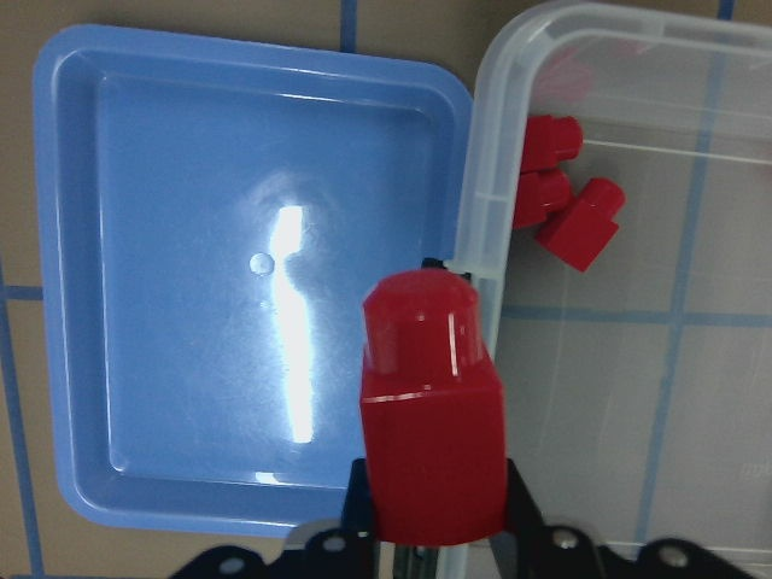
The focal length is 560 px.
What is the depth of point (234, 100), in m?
0.35
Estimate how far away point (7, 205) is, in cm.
36.4
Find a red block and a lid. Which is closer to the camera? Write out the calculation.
Red block: pixel (430, 403), depth ≈ 11.7 cm
Lid: pixel (232, 187), depth ≈ 36.6 cm
Depths: 11.7 < 36.6
Answer: red block
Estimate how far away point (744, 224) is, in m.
0.39
